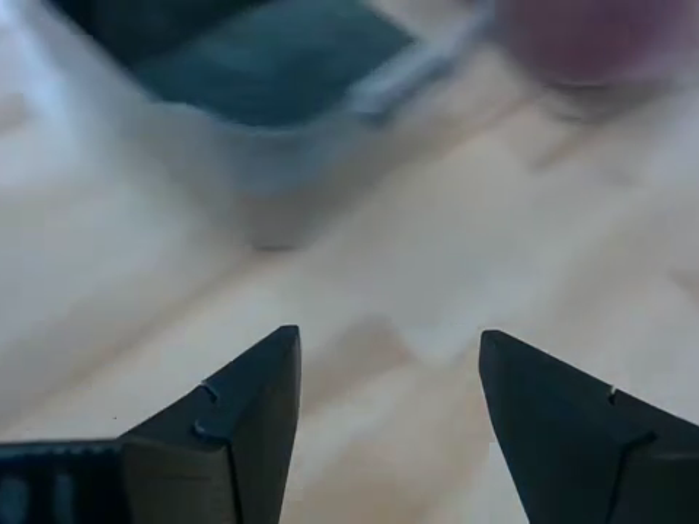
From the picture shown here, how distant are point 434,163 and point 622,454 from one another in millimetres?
226

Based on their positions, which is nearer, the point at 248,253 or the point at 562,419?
the point at 562,419

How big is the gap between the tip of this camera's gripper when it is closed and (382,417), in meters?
0.114

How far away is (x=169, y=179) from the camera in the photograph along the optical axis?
0.824ft

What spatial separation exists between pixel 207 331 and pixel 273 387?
0.505 feet

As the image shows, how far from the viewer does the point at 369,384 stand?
0.217 metres

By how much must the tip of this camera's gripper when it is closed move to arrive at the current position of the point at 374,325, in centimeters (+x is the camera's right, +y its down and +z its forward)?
(0.1, 1.1, 12.0)

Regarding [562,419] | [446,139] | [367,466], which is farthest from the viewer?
[446,139]

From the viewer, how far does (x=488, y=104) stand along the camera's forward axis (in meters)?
0.293

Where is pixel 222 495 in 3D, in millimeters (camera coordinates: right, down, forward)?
(-15, 28, 56)

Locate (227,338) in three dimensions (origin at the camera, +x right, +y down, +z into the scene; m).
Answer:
(-0.057, 0.036, 0.220)

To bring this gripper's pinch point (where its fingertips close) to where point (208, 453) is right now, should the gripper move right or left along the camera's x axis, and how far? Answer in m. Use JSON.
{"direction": "left", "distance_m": 0.027}

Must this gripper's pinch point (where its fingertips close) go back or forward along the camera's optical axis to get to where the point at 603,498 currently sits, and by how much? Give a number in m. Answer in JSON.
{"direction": "back", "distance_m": 0.045}

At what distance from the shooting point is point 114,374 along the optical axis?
8.23 inches

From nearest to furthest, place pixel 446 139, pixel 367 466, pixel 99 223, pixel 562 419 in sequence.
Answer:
pixel 562 419, pixel 367 466, pixel 99 223, pixel 446 139

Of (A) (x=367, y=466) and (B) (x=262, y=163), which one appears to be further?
(B) (x=262, y=163)

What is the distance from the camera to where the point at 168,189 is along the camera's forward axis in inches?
9.79

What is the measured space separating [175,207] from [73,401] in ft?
0.335

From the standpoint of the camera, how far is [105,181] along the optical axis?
0.247 m

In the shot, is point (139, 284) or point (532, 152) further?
point (532, 152)

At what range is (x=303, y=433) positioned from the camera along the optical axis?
20.6cm

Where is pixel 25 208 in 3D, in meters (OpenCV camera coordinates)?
(-0.163, -0.027, 0.237)

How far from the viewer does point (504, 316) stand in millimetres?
237

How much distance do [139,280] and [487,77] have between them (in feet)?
0.786

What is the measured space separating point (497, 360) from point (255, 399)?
2.00 inches

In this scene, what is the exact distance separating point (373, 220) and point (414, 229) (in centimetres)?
2.2

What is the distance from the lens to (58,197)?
0.791 feet
